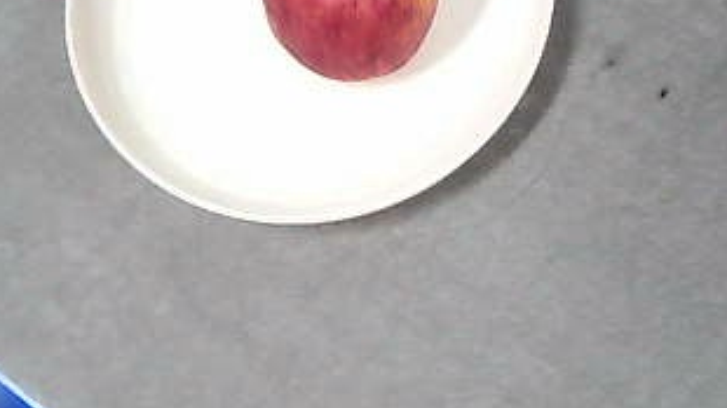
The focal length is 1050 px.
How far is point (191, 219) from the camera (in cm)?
44.3
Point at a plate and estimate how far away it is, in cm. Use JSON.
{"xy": [188, 80], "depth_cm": 45.5}
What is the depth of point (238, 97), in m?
0.450
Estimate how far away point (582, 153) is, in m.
0.427
